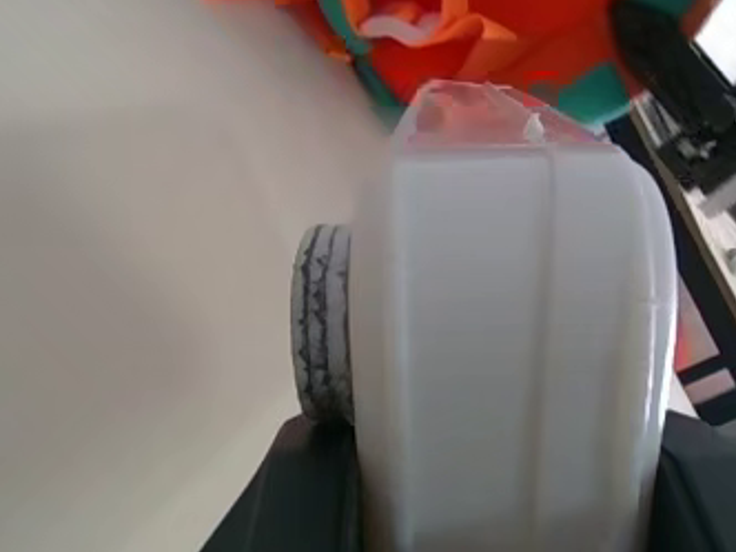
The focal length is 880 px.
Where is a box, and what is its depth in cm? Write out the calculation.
Pixel: (506, 380)
Opposite edges: (364, 484), (652, 484)
Apparent size = 652 - 364 = 288 px
Physical size ~ 2.3 cm
Distance = focal length * physical size / apparent size = 880 * 2.3 / 288 = 7.0 cm
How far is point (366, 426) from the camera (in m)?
0.071
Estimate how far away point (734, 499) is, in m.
0.068
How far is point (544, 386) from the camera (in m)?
0.067
